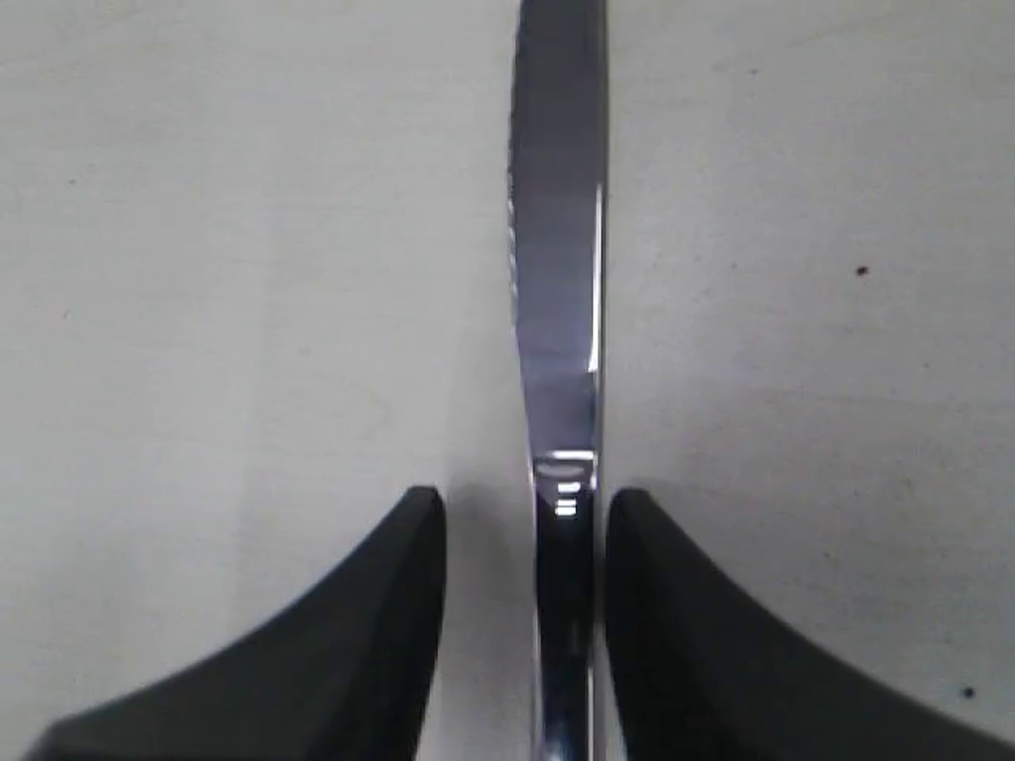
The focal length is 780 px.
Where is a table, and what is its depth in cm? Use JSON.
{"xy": [238, 238], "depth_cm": 15.5}
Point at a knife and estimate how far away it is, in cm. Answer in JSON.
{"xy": [559, 319], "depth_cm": 13.6}
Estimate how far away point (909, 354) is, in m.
0.121
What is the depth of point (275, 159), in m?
0.155
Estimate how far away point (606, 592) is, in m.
0.117
